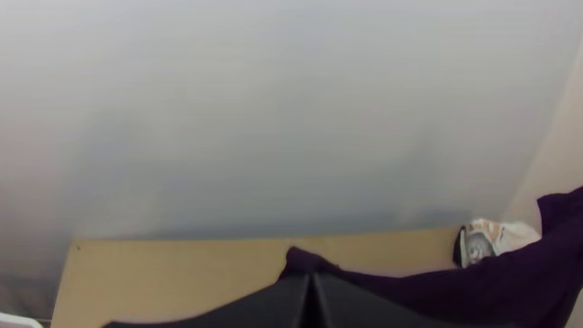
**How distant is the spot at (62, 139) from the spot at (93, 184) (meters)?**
The distance is about 0.115 meters.

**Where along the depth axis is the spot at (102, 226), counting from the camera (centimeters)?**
I'd estimate 58.9 centimeters.

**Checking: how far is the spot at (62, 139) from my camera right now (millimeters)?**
Around 473 millimeters.

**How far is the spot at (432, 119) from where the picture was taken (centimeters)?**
The camera is 68.7 centimeters from the spot at (432, 119).

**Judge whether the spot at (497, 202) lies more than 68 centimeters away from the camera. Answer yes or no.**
Yes

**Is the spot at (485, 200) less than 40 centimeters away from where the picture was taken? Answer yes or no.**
No

